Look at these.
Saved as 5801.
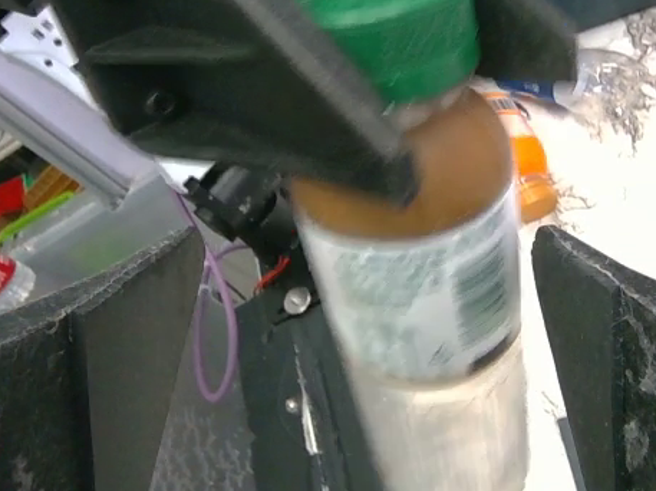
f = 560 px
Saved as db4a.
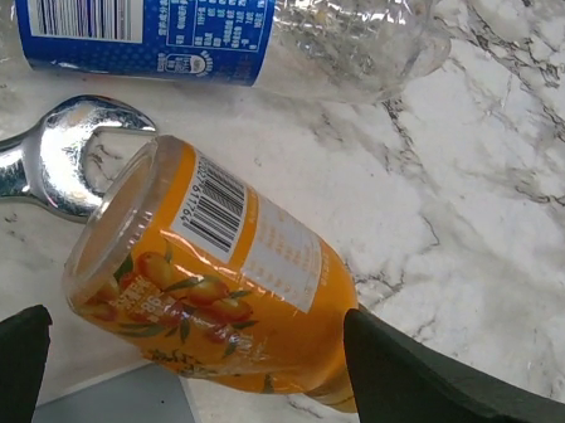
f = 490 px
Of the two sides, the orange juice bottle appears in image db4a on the left.
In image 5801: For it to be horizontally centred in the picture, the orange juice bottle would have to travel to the left.
